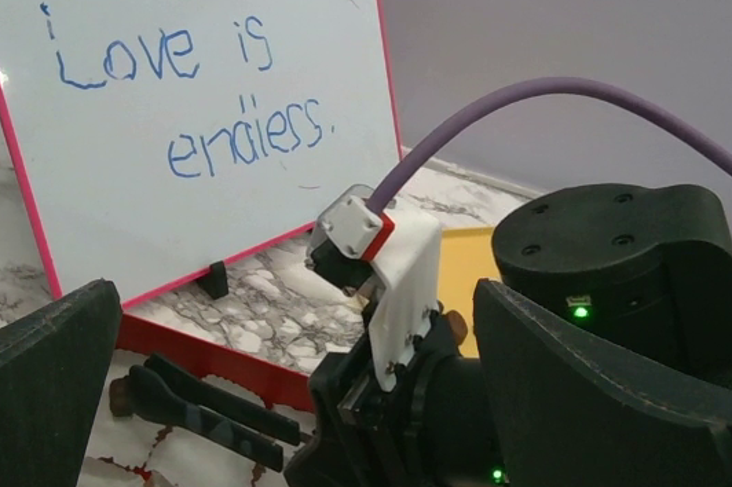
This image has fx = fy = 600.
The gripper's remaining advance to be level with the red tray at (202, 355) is 4.8 inches.
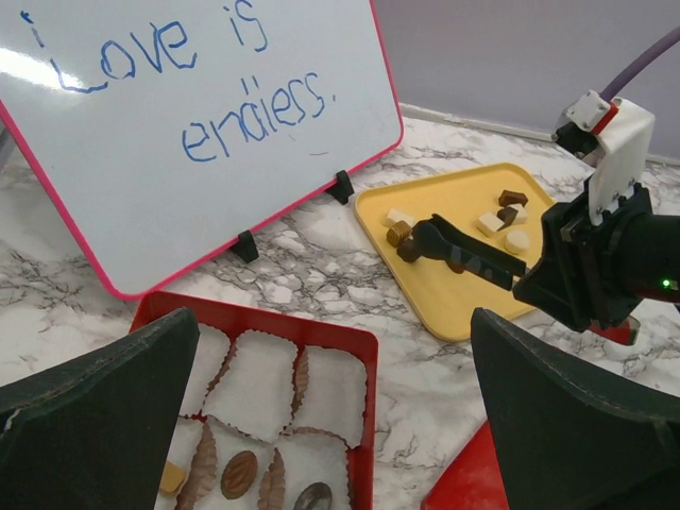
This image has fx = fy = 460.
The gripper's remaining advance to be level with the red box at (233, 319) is 5.4 inches.
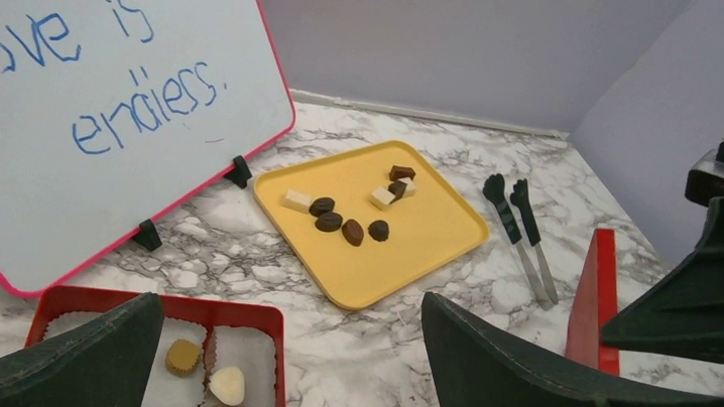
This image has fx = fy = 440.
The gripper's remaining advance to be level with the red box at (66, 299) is 4.8 inches.
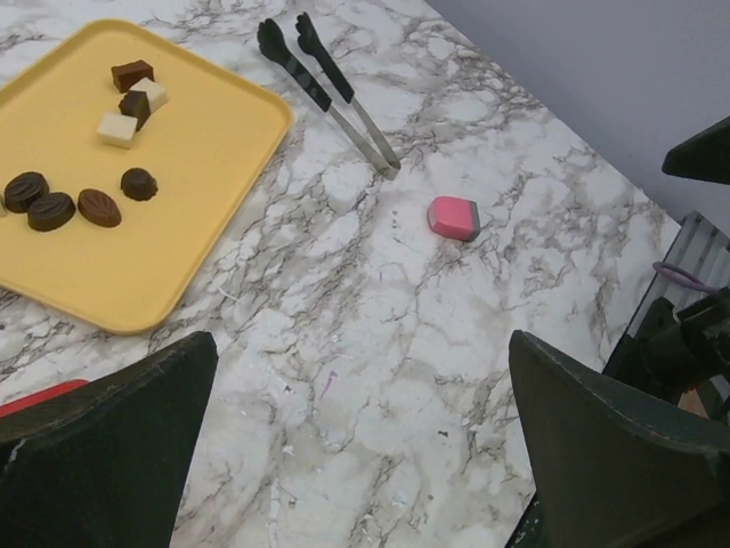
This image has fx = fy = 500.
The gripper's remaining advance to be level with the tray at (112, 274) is 6.7 inches.
